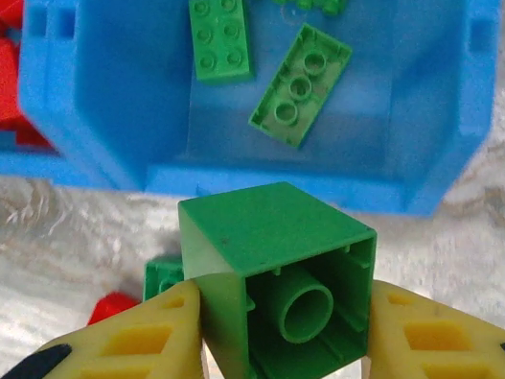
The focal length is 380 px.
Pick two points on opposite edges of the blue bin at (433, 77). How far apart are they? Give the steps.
True size ≈ 16.2 cm
Opposite edges: (21, 45), (495, 76)
Size in pixels = √((495 − 21)² + (76 − 45)²) = 475 px
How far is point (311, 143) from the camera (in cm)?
23.1
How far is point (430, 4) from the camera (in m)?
0.162
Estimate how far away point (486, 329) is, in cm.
6.7
